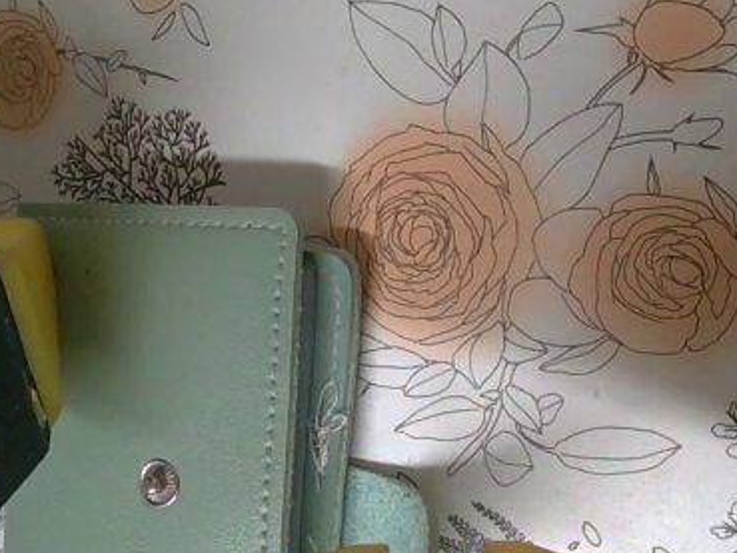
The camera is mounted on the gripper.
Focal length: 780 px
Quick one: depth of point <592, 120>?
12.5 cm
Let me know the depth of point <190, 226>.
13.9 cm
distance from camera to point <178, 420>?
14.5 cm
Depth reading at point <594, 404>?
12.9 cm
Give me the depth of point <522, 28>.
12.9 cm
What's the length of the vector from point <594, 404> to point <178, 420>?
7.5 cm
